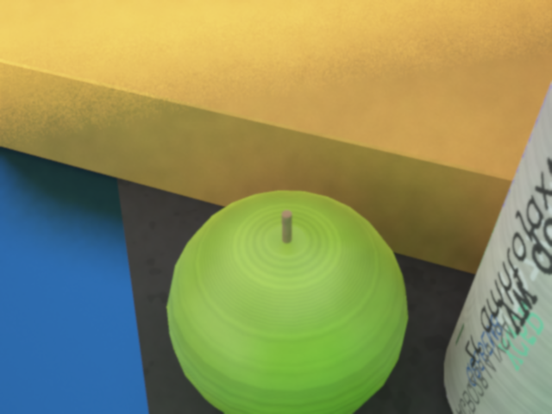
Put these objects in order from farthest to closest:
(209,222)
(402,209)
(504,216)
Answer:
(402,209) > (209,222) > (504,216)

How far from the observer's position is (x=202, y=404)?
0.20 metres

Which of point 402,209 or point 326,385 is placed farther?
point 402,209

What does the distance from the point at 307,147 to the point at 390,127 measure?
2.8cm

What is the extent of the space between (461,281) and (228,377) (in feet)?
0.35

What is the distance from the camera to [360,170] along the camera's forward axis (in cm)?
21.1

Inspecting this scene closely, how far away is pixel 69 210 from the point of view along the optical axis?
25.4cm

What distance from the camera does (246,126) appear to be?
0.704 ft

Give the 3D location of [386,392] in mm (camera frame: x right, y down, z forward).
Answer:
(35, 59, 200)

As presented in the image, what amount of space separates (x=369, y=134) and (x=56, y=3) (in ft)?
0.48

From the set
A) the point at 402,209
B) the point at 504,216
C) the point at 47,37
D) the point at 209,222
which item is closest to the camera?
the point at 504,216

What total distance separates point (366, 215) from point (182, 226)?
2.86 inches

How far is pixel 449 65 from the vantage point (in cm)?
22.8

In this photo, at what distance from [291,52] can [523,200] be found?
0.420 feet

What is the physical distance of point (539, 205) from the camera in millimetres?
123

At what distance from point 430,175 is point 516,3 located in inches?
4.07

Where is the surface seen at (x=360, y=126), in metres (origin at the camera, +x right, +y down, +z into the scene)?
(0.028, -0.027, 0.207)

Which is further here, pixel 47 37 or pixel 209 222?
pixel 47 37

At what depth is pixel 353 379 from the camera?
157mm

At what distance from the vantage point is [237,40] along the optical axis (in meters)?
0.24

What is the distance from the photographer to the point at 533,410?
0.494 feet

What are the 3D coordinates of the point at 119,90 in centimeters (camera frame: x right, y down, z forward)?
(-5.6, -4.2, 22.4)

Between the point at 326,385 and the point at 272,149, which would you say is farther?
the point at 272,149
